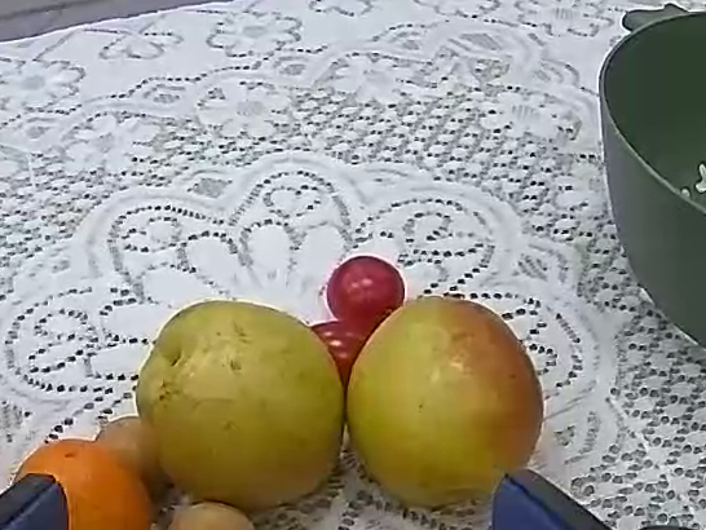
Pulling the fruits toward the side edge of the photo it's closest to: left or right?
Left
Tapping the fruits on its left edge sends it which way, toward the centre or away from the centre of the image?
Toward the centre
